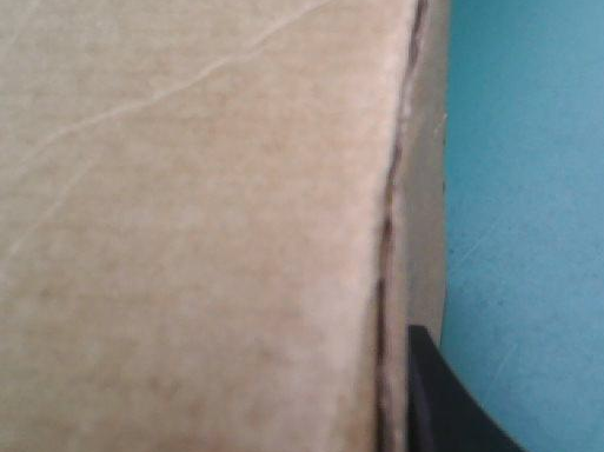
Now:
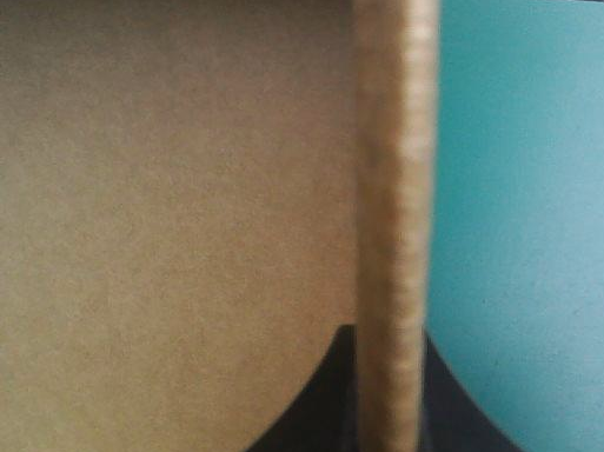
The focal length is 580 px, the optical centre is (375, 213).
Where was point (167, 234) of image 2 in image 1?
out of view
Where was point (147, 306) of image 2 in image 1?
out of view
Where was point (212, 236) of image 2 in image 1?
out of view
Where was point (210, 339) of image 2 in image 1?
out of view
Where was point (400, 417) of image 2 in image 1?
moved
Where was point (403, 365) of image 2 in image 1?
moved
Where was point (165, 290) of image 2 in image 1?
out of view
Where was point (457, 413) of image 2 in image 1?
on the gripper
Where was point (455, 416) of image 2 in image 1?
on the gripper
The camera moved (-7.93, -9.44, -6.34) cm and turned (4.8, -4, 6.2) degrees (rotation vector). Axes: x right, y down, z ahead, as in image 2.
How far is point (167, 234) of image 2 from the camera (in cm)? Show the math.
In image 1: out of view, so can't triangulate
Depth by eye ≈ 17.3 cm
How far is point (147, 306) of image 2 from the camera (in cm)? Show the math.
In image 1: out of view, so can't triangulate
Depth by eye ≈ 17.8 cm
